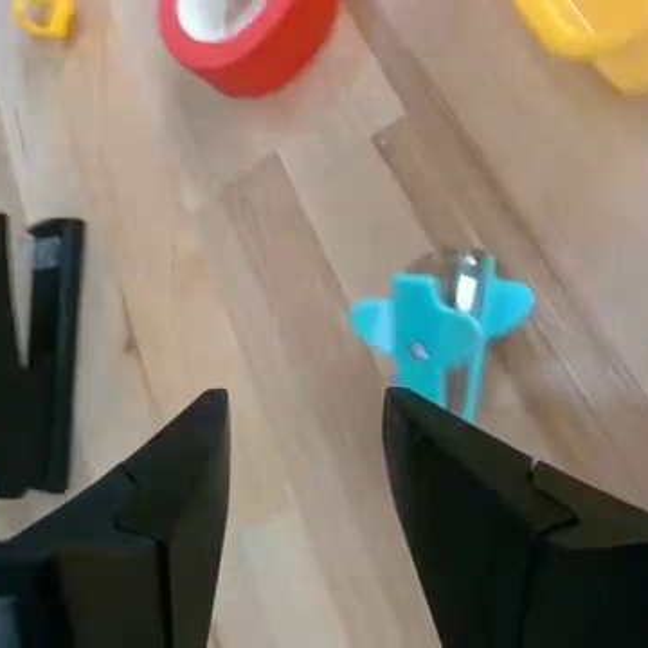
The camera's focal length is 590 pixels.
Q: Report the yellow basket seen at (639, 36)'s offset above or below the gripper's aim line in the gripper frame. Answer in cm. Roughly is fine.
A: The gripper's vertical error to the yellow basket seen at (639, 36), expressed in its own frame, is 7 cm up.
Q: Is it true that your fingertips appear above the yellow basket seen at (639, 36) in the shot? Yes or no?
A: No.
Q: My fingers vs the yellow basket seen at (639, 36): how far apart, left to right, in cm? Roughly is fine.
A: Estimate: 8 cm to the right.
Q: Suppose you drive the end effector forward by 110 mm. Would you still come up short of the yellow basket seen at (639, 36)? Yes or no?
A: No
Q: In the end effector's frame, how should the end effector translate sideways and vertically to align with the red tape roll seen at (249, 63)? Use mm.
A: It's 15 mm to the left and 68 mm up in the gripper's frame.
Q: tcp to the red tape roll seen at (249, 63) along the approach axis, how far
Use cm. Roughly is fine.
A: Around 11 cm forward.
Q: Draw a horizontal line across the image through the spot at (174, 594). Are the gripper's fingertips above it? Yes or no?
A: Yes.
